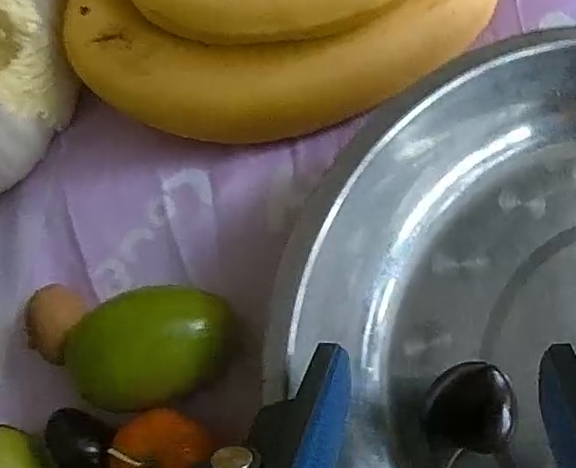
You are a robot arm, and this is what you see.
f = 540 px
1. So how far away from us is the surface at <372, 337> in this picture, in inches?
Roughly 6.4 in.
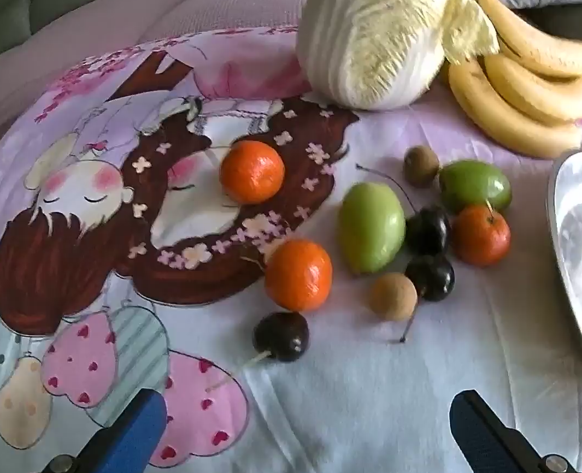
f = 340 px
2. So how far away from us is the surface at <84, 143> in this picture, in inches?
Roughly 10.2 in.
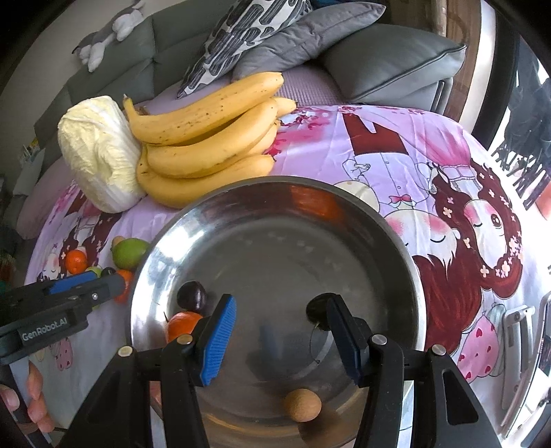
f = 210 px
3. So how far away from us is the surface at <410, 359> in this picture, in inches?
Roughly 2.6 in.
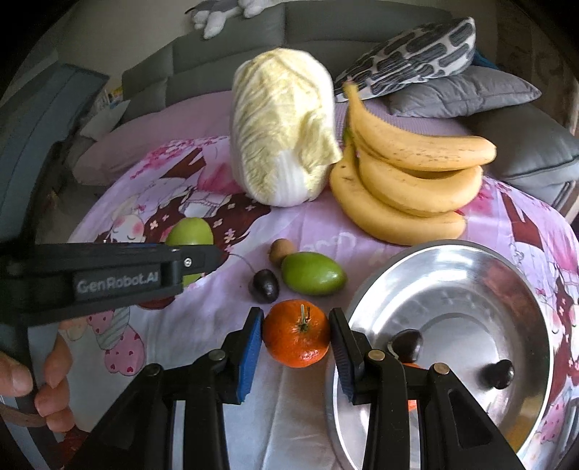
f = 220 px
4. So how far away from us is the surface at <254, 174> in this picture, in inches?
Roughly 8.6 in.
